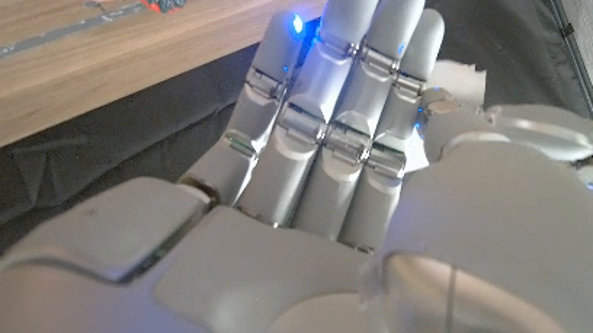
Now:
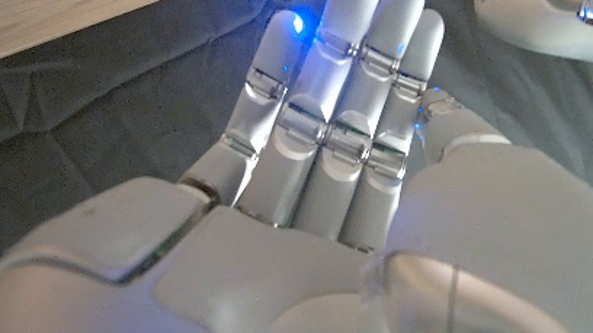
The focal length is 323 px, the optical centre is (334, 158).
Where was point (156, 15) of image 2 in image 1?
[167, 91]
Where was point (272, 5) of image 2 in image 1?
hidden
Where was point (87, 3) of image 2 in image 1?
[105, 86]
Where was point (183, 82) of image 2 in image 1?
[191, 150]
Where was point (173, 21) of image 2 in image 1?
[183, 95]
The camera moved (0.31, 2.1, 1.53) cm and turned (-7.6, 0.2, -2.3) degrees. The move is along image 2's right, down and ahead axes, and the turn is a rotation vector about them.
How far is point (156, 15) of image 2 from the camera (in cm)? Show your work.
Same point in image 1: (167, 91)
Lens distortion: small, but non-square pixels can throw off triangulation
Depth by eye ≈ 50.6 cm
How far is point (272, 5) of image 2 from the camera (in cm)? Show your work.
Same point in image 1: hidden, so can't triangulate
Depth by eye ≈ 56.3 cm
